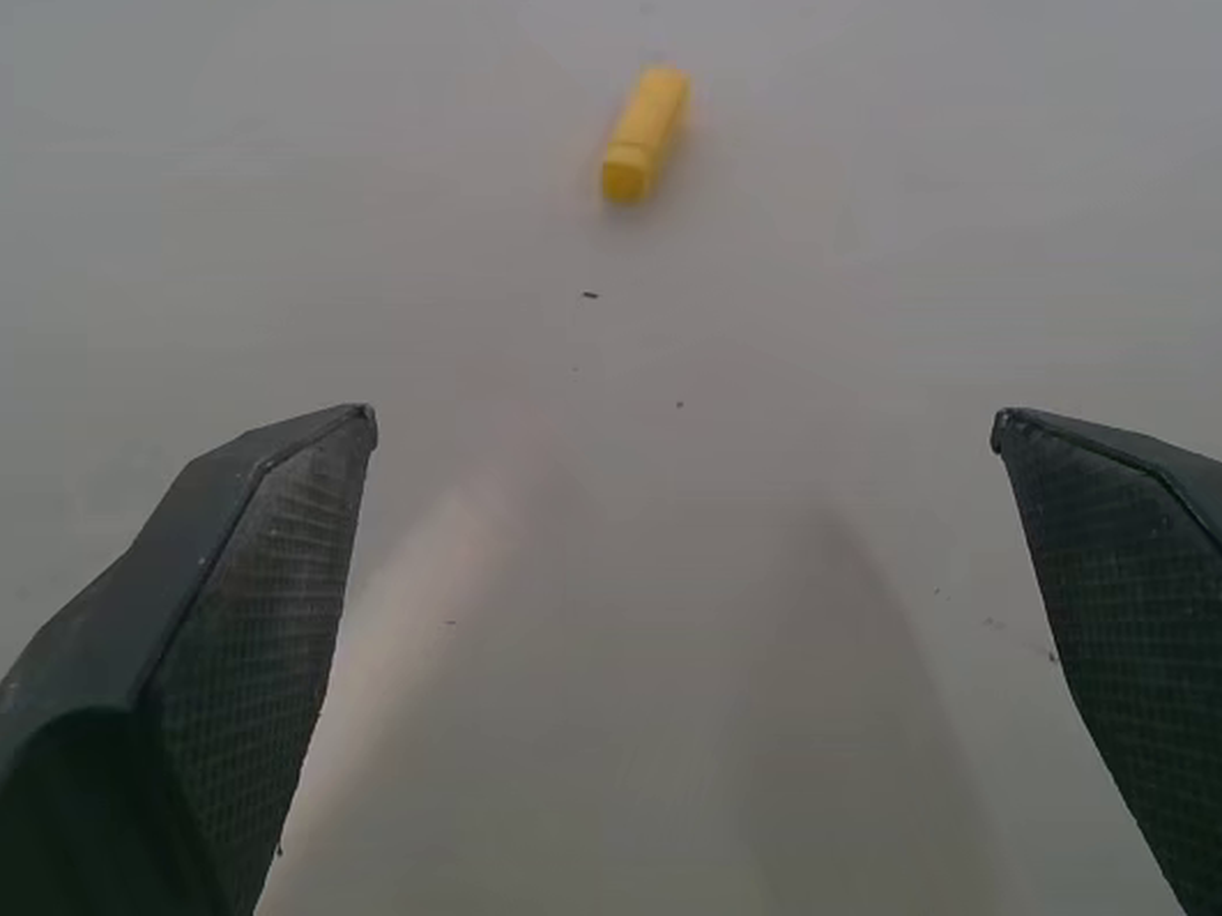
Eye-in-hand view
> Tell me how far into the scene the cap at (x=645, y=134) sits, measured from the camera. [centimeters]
Approx. 16.8 centimeters.
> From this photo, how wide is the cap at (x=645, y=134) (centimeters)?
Approx. 1.0 centimeters.
